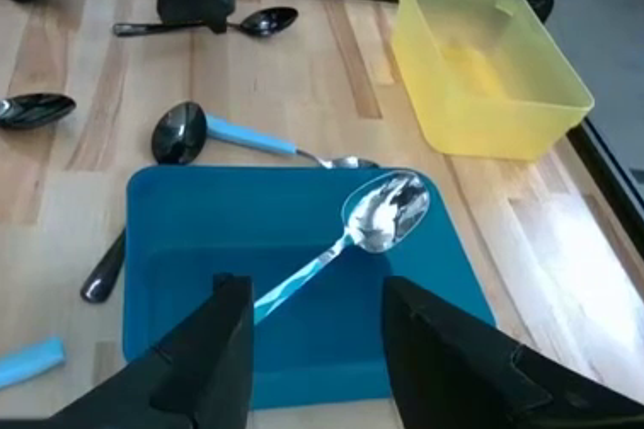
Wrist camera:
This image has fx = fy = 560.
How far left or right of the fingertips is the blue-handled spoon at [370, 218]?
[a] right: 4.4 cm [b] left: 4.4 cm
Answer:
a
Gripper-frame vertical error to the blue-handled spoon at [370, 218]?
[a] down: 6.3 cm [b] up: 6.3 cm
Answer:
a
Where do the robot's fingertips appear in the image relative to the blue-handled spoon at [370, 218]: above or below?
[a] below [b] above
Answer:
a
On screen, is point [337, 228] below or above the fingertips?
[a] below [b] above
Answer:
b
